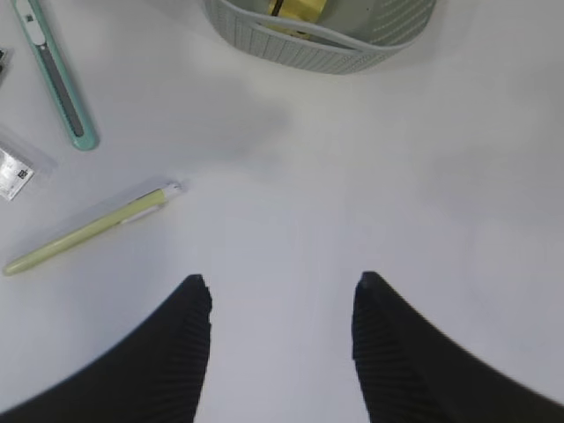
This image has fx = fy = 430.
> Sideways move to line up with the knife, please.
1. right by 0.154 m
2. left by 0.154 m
2. left by 0.154 m
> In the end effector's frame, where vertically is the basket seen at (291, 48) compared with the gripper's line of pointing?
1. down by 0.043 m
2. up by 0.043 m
2. up by 0.043 m
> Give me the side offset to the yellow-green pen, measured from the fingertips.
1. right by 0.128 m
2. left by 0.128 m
2. left by 0.128 m
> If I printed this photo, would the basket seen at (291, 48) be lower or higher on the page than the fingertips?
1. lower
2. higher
2. higher
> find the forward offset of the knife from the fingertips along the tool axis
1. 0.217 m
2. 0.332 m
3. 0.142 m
1. 0.217 m
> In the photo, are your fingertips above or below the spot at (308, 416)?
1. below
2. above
2. above
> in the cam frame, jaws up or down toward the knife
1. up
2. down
1. up
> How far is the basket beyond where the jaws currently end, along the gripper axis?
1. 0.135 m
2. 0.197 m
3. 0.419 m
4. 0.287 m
2. 0.197 m
